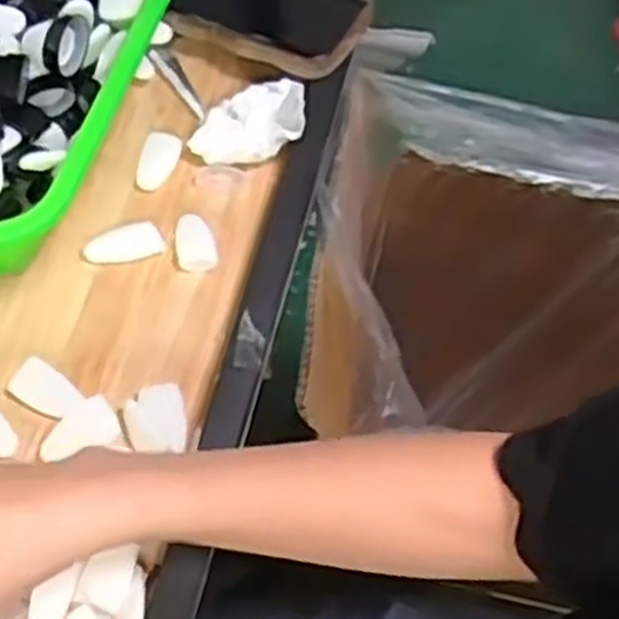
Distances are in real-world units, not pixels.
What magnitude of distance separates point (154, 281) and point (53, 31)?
158 millimetres

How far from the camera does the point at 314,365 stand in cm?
57.5

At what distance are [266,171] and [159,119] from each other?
8.9cm

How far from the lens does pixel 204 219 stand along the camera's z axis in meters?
0.578

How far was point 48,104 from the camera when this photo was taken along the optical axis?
53.3cm

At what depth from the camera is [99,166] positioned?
0.591 m

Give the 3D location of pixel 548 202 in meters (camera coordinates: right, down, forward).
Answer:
(0.178, -0.080, 0.745)

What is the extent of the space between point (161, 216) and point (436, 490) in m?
0.260

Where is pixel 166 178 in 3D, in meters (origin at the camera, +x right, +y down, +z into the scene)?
(-0.093, -0.084, 0.591)

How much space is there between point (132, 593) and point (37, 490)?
8.8cm

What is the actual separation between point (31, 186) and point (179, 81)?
0.170 metres

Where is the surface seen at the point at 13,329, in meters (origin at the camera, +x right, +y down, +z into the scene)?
(-0.166, 0.011, 0.495)

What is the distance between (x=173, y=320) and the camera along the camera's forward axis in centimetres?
52.9

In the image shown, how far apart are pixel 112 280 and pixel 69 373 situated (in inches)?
2.84

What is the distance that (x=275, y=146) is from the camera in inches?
23.93

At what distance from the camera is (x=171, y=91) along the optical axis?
25.48 inches

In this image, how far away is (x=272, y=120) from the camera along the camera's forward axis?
610mm

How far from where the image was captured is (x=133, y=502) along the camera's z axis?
358 mm
